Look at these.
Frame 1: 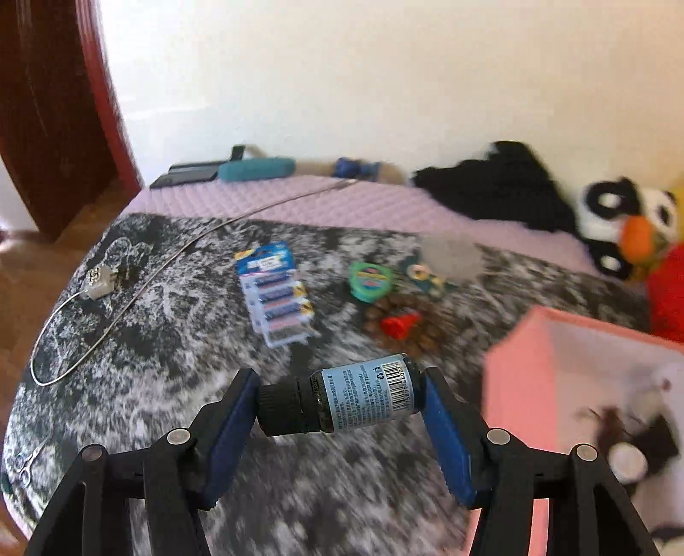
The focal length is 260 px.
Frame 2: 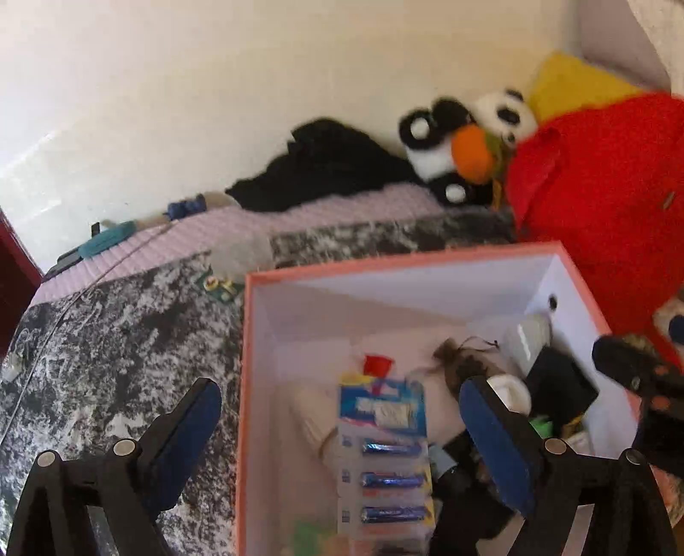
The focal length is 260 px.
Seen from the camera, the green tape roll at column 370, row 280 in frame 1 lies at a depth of 41.4cm.
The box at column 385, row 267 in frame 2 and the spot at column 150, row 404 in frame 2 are 36.8cm apart.
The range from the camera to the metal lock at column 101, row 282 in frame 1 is 38.1cm.
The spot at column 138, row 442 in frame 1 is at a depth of 25.9cm.
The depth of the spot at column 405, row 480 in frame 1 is 26.1cm.
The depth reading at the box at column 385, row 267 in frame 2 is 27.2cm.
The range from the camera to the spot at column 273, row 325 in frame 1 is 38.2cm.
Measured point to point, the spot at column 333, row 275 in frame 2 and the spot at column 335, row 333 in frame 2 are 10.8cm apart.
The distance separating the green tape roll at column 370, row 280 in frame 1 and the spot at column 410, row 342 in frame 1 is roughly 10.9cm.
